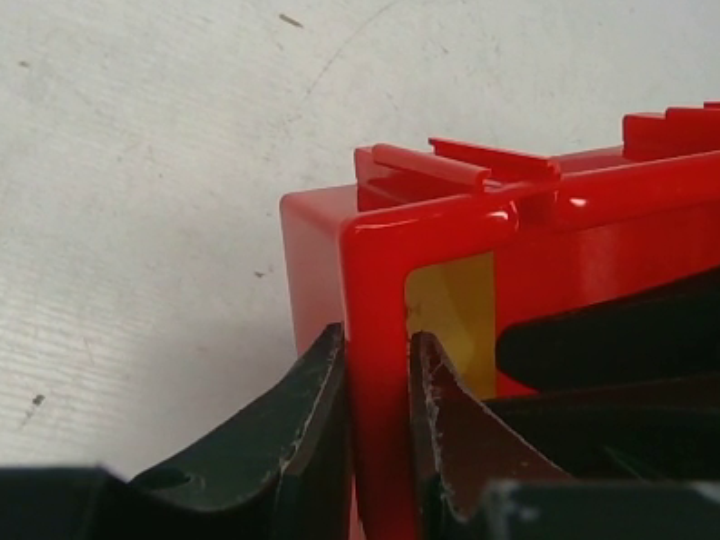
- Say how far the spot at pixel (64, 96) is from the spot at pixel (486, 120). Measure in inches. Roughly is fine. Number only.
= 8
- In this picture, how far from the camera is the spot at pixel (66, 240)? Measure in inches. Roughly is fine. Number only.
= 11
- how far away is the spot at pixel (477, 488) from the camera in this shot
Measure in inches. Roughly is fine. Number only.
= 3
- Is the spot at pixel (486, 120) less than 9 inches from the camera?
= No
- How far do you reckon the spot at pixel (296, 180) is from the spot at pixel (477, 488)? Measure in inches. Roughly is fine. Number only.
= 11
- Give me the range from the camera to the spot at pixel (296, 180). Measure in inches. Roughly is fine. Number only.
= 13
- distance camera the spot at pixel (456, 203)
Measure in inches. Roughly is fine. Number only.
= 5
